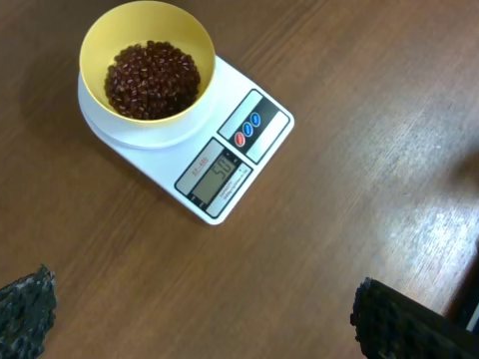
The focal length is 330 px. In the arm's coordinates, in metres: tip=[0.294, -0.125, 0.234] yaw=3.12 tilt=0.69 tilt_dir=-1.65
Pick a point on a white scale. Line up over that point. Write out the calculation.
White scale: at (204, 155)
Spot straight below the gripper: (198, 268)
Gap right in the image ≈ 0.004 m
Gap up in the image ≈ 0.114 m
Image right, in the arm's axes = (cos(yaw), sin(yaw)) = (cos(3.12), sin(3.12)) = (-1.000, 0.022)
Image up, in the arm's axes = (-sin(yaw), cos(yaw)) = (-0.022, -1.000)
Move = gap right · image right + gap up · image up = 0.004 · (-1.000, 0.022) + 0.114 · (-0.022, -1.000) = (-0.007, -0.114) m
Goal = tip + move = (0.294, -0.125) + (-0.007, -0.114) = (0.287, -0.239) m
Length of the move = √((-0.007)² + (-0.114)²) = 0.114 m
Lined up before moving (within 0.02 m)? 0.114 ≥ 0.02, so no
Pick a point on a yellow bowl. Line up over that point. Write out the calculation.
Yellow bowl: at (140, 21)
Spot straight below the gripper: (198, 268)
Gap right in the image ≈ -0.061 m
Gap up in the image ≈ 0.234 m
Image right, in the arm's axes = (cos(yaw), sin(yaw)) = (cos(3.12), sin(3.12)) = (-1.000, 0.022)
Image up, in the arm's axes = (-sin(yaw), cos(yaw)) = (-0.022, -1.000)
Move = gap right · image right + gap up · image up = -0.061 · (-1.000, 0.022) + 0.234 · (-0.022, -1.000) = (0.056, -0.235) m
Goal = tip + move = (0.294, -0.125) + (0.056, -0.235) = (0.350, -0.360) m
Length of the move = √(0.056² + (-0.235)²) = 0.242 m
Lined up before moving (within 0.02 m)? 0.242 ≥ 0.02, so no
